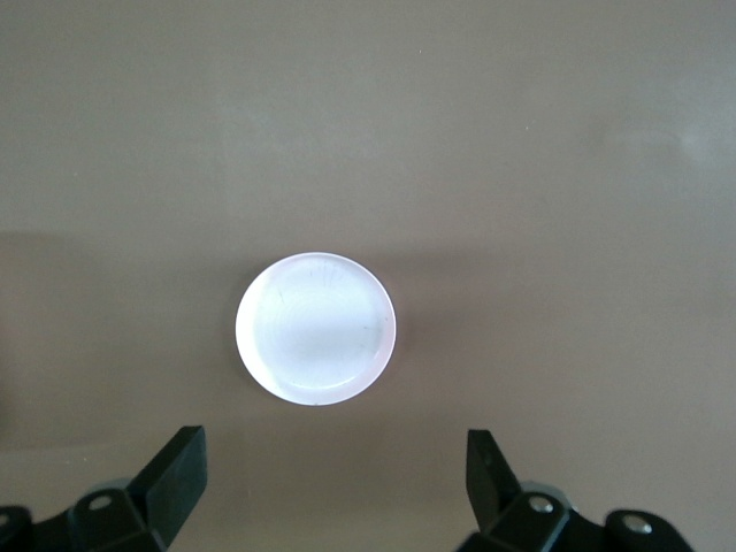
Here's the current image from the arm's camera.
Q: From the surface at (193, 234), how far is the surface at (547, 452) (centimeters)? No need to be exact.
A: Roughly 53 centimeters
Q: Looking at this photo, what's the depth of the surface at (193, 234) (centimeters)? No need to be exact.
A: Roughly 50 centimeters
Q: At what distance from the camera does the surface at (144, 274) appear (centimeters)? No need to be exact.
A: Roughly 50 centimeters
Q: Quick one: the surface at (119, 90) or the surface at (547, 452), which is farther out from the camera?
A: The surface at (547, 452)
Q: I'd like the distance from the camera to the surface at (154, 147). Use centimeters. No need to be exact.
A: Roughly 48 centimeters
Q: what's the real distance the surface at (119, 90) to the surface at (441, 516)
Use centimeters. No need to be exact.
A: Roughly 65 centimeters
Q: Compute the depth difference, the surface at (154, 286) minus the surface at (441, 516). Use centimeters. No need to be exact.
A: Roughly -9 centimeters
